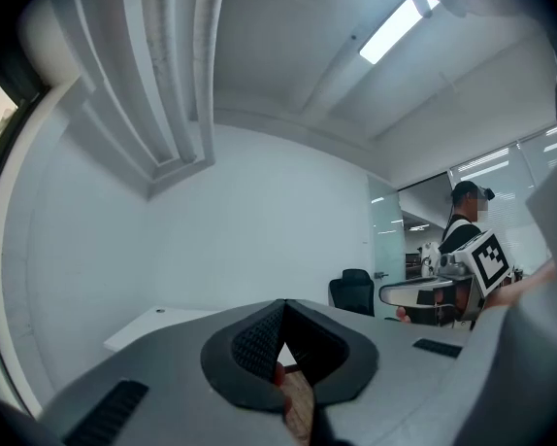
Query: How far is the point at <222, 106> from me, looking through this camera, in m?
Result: 1.533 metres
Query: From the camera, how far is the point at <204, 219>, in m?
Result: 1.150 metres
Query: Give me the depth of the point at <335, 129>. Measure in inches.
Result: 81.2 inches
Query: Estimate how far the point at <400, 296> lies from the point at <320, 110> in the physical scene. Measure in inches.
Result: 103.2 inches
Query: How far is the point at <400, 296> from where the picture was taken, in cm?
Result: 14.6 centimetres
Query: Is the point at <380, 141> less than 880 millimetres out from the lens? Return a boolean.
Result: false
